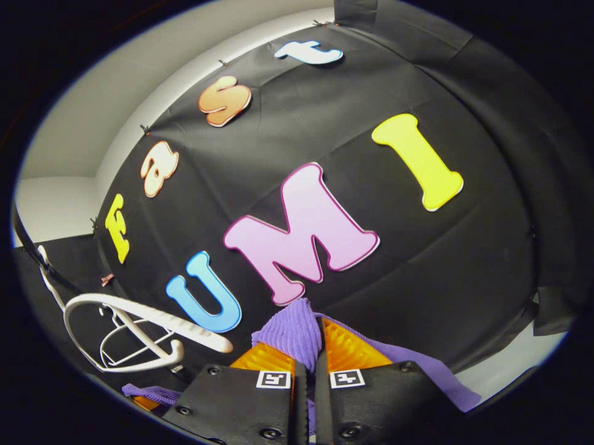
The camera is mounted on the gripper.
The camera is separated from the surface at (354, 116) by 17.9 in.
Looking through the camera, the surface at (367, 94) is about 17.5 in away.
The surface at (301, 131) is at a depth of 19.3 in.
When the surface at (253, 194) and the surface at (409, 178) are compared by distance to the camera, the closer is the surface at (409, 178).
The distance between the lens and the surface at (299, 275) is 19.0 in.
